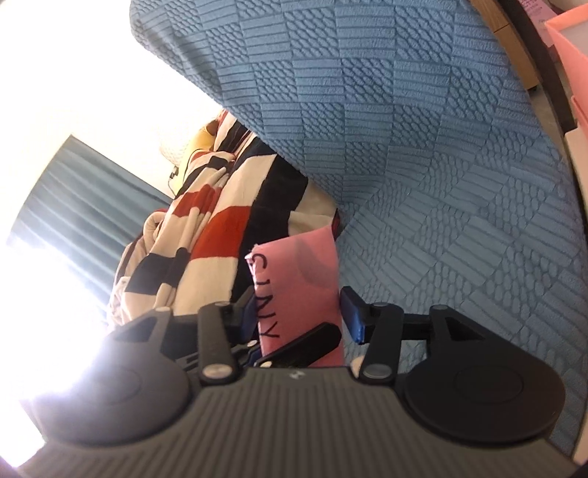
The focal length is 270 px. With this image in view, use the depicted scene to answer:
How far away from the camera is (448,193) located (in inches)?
11.36

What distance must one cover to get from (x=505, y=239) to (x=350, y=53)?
24.5 centimetres

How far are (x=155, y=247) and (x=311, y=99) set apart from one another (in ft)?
1.38

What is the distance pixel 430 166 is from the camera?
12.85 inches

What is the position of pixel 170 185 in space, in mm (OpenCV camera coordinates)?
(-1049, -313, 2047)

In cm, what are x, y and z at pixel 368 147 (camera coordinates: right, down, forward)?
(9.6, -10.4, 35.4)

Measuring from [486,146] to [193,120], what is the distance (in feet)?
5.93

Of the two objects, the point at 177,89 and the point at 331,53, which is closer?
the point at 331,53

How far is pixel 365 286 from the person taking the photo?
13.04 inches

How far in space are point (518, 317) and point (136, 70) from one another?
2261 millimetres

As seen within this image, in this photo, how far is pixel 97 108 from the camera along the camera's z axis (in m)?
1.58

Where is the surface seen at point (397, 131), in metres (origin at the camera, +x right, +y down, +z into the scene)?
(0.125, -0.116, 0.315)

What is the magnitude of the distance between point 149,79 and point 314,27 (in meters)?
1.92

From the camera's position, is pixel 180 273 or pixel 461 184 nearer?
pixel 461 184

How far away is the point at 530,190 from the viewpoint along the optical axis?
0.622 ft

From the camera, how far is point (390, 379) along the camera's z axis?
0.172 ft

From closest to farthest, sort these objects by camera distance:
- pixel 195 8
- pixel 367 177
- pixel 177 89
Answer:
pixel 195 8
pixel 367 177
pixel 177 89

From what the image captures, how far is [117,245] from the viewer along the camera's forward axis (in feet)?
5.80

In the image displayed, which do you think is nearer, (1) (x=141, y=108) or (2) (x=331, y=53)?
(2) (x=331, y=53)

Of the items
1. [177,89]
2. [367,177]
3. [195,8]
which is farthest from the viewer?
[177,89]

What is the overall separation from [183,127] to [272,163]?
1.58 meters

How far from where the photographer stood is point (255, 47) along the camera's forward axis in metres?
0.28

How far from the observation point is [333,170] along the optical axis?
15.87 inches
